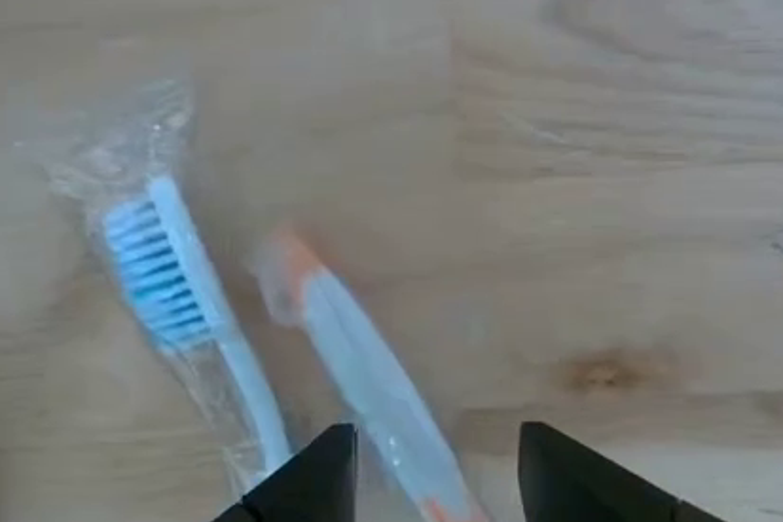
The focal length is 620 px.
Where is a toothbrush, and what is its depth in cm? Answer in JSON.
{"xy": [378, 388], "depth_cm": 13.1}
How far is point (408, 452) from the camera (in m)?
0.135
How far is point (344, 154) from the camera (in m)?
0.115
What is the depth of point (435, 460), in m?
0.136
